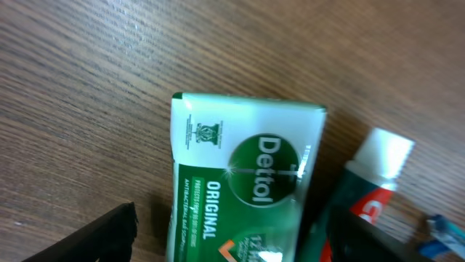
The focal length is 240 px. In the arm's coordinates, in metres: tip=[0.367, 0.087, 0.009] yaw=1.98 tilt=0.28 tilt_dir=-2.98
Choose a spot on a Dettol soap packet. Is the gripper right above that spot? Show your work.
Dettol soap packet: at (245, 139)
Going straight down, the gripper lands at: (230, 215)
Error right in the image ≈ 0.004 m
Error up in the image ≈ 0.032 m
Image right, in the arm's axes = (cos(yaw), sin(yaw)) = (cos(1.98), sin(1.98)) = (-0.398, 0.917)
Image up, in the arm's axes = (-sin(yaw), cos(yaw)) = (-0.917, -0.398)
Move = error right · image right + error up · image up = 0.004 · (-0.398, 0.917) + 0.032 · (-0.917, -0.398) = (-0.031, -0.009) m
Goal = tip + move = (0.367, 0.087) + (-0.031, -0.009) = (0.336, 0.078) m
Length of the move = √((-0.031)² + (-0.009)²) = 0.032 m
Lined up (within 0.02 m)? 0.032 ≥ 0.02, so no
